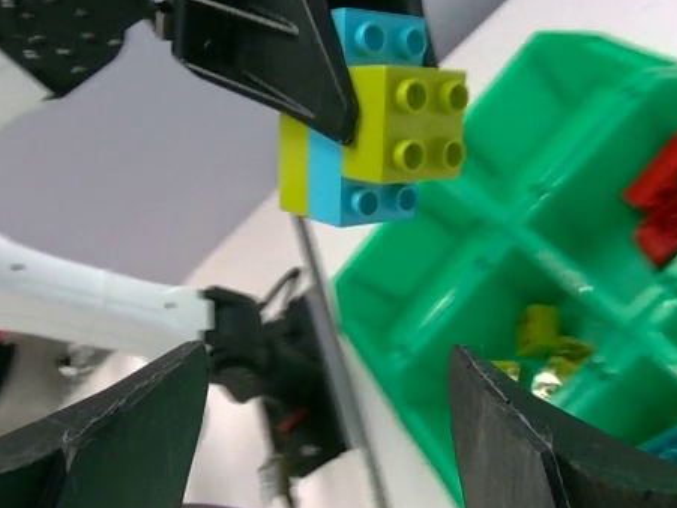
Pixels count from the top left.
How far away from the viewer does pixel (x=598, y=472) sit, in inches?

2.7

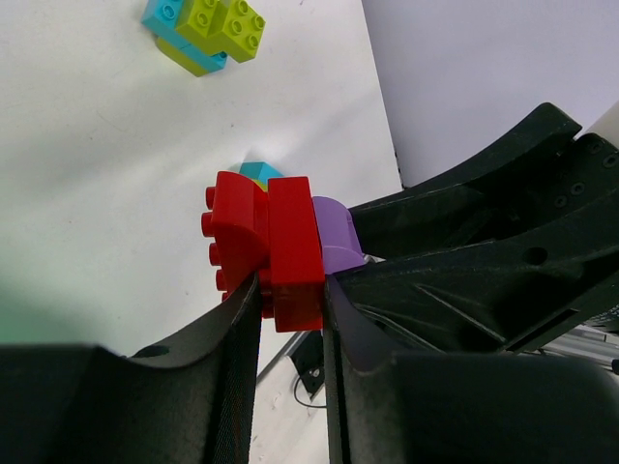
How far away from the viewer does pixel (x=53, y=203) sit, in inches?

10.0

